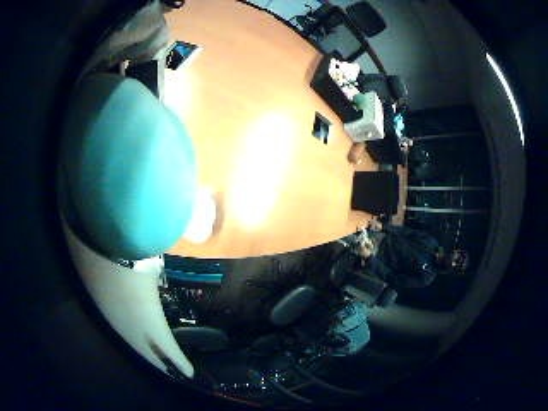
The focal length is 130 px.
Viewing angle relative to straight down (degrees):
31
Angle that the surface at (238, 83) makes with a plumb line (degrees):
90
